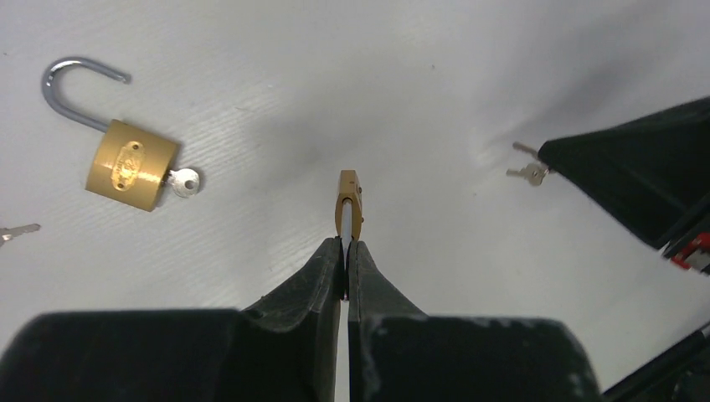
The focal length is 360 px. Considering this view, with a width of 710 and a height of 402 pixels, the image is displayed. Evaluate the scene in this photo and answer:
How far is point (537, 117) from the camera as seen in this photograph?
30.4 cm

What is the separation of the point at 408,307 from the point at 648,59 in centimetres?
37.6

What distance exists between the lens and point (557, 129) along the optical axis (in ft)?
1.019

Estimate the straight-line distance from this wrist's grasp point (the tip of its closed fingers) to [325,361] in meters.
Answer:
0.070

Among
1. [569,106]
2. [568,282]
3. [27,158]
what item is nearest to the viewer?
[27,158]

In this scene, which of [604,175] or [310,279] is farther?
[604,175]

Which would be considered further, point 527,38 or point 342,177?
point 527,38

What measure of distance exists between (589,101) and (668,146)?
0.166 m

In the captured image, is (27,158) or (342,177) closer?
(342,177)

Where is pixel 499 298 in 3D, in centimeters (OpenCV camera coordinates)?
(12.7, 8.5, 32.9)

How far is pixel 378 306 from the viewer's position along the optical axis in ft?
0.260

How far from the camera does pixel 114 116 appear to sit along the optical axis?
0.230 m

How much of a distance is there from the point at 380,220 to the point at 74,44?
9.04 inches

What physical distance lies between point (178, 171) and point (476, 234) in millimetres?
237

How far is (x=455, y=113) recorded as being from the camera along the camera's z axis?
28.5 centimetres

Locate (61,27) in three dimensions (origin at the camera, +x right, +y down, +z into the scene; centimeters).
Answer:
(-17.8, -10.6, 21.5)

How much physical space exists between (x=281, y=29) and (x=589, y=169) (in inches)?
8.30

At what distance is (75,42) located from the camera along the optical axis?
0.715 feet

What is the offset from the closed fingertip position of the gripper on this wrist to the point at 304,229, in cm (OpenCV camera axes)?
(-3.7, 0.2, 12.4)

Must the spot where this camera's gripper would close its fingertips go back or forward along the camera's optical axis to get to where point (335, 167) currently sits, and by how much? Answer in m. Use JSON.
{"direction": "forward", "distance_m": 0.121}

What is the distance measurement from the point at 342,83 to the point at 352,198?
0.409ft

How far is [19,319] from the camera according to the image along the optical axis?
238 millimetres

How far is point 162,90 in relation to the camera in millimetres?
234

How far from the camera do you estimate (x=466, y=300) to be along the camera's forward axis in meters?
0.320

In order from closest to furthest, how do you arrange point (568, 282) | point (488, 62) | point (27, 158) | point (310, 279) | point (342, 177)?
1. point (310, 279)
2. point (342, 177)
3. point (27, 158)
4. point (488, 62)
5. point (568, 282)

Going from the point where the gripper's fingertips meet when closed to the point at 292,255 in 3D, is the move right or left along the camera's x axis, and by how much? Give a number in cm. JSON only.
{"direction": "left", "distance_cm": 4.6}

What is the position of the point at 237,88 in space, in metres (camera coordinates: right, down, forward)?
(-0.083, -0.079, 0.244)
